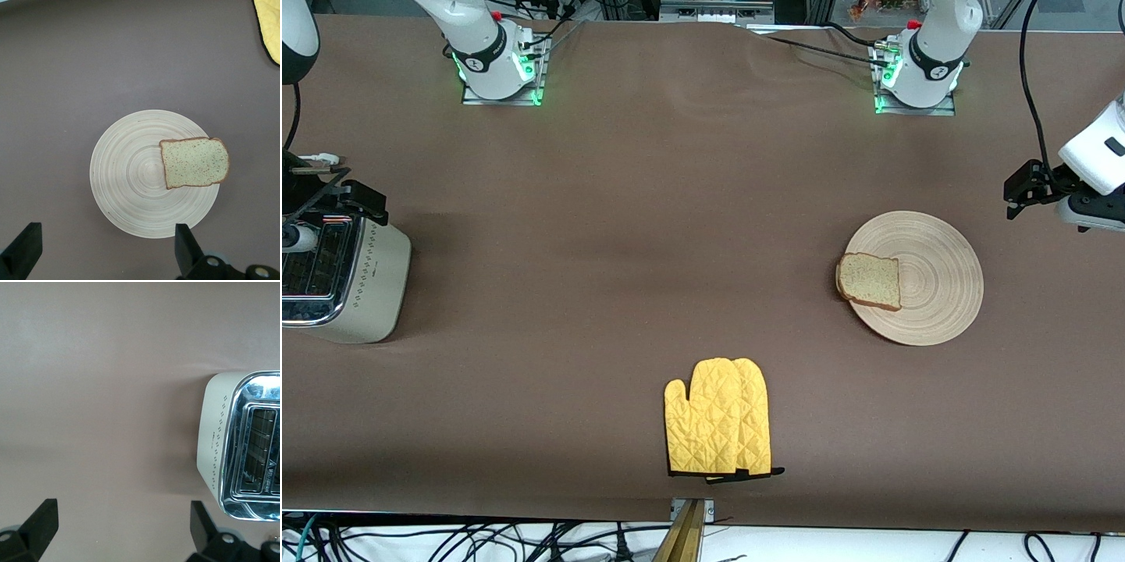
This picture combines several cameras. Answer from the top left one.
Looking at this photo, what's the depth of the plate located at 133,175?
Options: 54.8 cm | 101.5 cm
54.8 cm
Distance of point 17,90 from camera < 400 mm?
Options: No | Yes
No
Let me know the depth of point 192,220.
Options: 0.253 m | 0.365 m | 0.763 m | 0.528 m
0.528 m
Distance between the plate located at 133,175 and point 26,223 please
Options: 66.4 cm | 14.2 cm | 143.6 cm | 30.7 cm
30.7 cm
